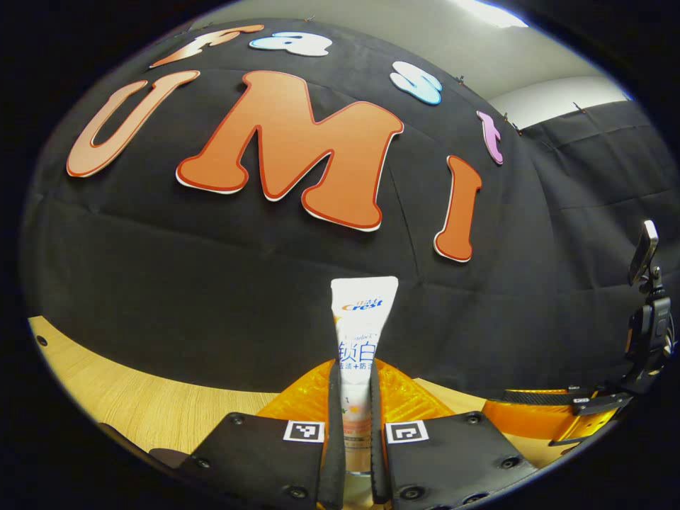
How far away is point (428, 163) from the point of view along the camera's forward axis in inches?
19.18

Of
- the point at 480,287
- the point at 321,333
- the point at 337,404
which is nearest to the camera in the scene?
the point at 337,404

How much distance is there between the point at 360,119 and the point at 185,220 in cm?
39.9

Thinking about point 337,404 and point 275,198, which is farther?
point 275,198

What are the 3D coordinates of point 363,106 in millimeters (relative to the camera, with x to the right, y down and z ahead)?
(45, -375, 401)

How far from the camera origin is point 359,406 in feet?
0.303

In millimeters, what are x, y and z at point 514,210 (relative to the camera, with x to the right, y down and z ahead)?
(656, -202, 657)

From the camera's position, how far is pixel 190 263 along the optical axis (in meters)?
0.297

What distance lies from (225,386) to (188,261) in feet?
0.875

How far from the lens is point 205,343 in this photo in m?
0.306

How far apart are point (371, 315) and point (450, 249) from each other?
1.572 ft

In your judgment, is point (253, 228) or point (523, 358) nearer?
point (253, 228)

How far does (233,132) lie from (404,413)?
44.4cm

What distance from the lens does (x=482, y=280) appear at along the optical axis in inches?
23.12

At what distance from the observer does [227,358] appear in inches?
12.69

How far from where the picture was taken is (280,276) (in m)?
0.361

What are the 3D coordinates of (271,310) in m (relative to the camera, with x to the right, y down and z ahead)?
(-0.116, 0.104, 0.357)

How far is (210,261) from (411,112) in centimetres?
59.4

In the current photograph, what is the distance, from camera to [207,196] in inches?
11.90

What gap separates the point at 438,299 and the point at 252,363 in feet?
1.483

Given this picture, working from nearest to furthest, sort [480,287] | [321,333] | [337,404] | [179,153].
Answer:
[337,404]
[179,153]
[321,333]
[480,287]

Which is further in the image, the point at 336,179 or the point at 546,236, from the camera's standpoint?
the point at 546,236

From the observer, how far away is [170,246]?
0.281 meters
